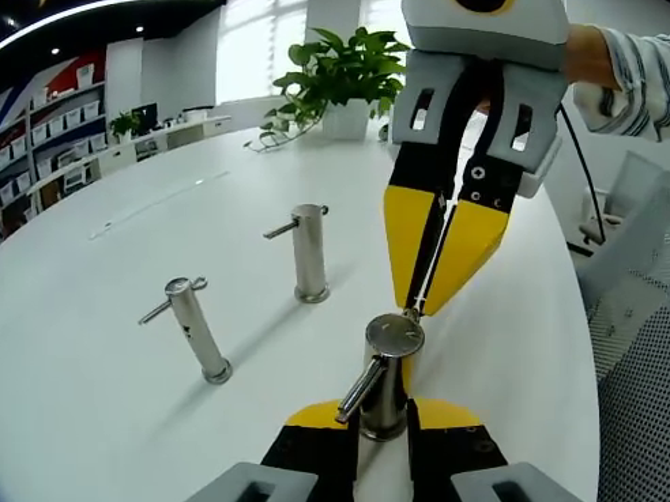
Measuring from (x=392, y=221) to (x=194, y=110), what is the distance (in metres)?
4.073

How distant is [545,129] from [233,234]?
0.283 meters

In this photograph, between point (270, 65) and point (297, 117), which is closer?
point (297, 117)

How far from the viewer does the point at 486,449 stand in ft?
0.185

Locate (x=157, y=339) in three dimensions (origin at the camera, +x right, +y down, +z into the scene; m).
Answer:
(-0.127, 0.057, 0.167)

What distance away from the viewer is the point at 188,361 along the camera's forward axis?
0.153m

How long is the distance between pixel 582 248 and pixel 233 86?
14.348 ft

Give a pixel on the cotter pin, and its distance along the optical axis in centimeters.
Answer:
(358, 393), 8.0 centimeters

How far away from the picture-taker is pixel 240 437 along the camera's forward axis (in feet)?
0.372

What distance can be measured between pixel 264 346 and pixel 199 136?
10.941 ft

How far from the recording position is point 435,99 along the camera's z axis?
0.114 m

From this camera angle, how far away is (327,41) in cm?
66.5

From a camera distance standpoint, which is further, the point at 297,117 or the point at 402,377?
the point at 297,117

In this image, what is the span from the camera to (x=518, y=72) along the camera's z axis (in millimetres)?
95

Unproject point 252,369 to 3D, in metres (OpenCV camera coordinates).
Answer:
(-0.049, 0.066, 0.150)

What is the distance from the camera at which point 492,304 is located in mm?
193

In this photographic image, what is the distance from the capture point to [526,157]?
9.0 centimetres

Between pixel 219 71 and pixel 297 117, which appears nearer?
pixel 297 117
